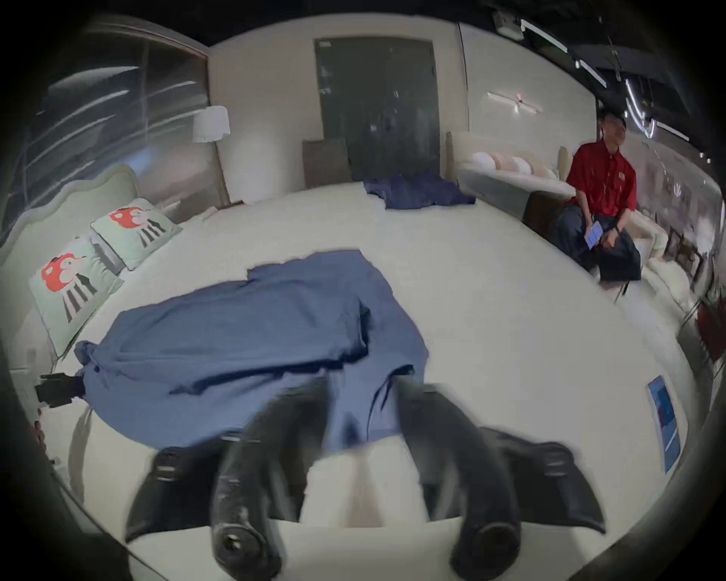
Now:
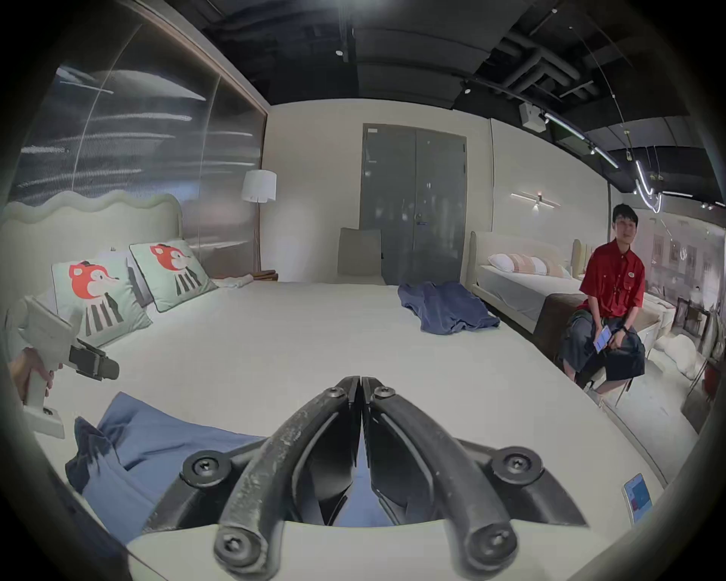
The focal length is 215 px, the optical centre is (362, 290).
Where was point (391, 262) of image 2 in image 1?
[365, 172]
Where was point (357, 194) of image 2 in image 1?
[317, 110]
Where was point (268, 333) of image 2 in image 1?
[225, 245]
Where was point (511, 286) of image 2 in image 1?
[493, 183]
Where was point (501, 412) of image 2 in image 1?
[482, 275]
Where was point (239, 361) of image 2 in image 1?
[194, 275]
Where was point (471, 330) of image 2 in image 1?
[443, 207]
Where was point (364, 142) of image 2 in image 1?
[318, 57]
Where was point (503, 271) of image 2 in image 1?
[484, 169]
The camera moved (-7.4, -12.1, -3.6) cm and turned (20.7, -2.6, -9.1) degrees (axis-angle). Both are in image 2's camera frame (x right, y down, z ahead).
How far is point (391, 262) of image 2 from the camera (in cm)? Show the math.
In image 1: (365, 172)
Lens distortion: too large to triangulate
Depth by eye: about 278.4 cm
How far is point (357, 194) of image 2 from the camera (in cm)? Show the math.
In image 1: (317, 110)
Lens distortion: too large to triangulate
Depth by eye: about 254.7 cm
